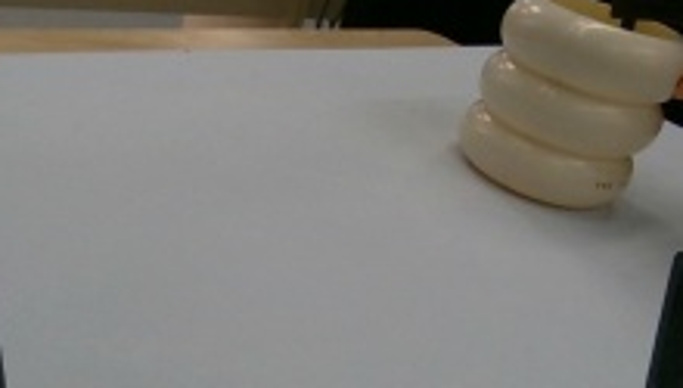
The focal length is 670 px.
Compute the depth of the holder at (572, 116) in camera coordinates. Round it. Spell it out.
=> thirty-seven centimetres
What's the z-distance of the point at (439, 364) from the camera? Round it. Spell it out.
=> twenty-five centimetres
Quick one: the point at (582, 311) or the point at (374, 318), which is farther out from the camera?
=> the point at (582, 311)
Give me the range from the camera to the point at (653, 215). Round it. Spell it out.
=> forty-three centimetres
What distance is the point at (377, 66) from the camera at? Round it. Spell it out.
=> fifty-five centimetres
